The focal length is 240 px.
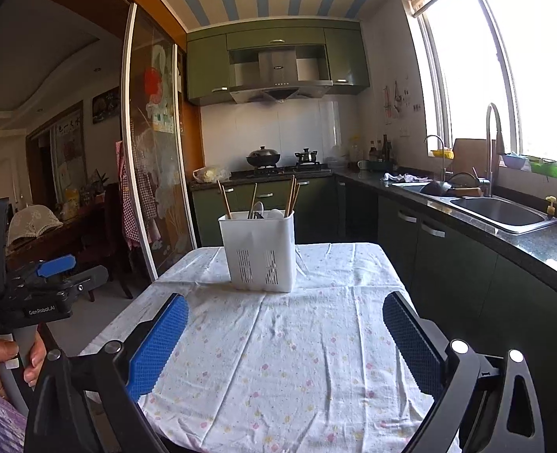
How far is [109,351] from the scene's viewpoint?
0.062 metres

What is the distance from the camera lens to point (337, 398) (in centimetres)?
22.9

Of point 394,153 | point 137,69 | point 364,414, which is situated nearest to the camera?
point 364,414

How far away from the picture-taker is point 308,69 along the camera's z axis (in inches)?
86.28

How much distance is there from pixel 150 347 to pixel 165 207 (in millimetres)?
1667

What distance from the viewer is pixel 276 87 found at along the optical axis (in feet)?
6.116

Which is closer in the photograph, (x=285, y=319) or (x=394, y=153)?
(x=285, y=319)

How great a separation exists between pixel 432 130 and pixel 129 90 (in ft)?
6.474

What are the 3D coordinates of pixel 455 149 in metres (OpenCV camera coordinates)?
(1.050, -0.465, 1.095)

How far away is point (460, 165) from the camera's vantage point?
1.028m

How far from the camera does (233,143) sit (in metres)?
2.427

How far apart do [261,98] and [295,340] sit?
7.888ft

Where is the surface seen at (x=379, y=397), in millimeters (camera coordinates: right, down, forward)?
(120, 205, 217)

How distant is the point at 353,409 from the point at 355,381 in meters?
0.043

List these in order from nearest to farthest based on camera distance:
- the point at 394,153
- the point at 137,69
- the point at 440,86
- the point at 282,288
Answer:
the point at 282,288
the point at 137,69
the point at 440,86
the point at 394,153

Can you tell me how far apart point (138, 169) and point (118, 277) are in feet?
3.480

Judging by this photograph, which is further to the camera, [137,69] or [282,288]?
[137,69]

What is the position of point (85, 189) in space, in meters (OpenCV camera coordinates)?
(-2.622, -0.516, 2.458)

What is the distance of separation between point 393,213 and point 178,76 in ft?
6.765

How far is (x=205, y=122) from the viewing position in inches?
92.41

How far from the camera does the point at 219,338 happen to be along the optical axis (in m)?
0.358

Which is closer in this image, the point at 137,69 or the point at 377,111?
the point at 137,69

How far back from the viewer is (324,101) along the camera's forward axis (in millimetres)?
2329
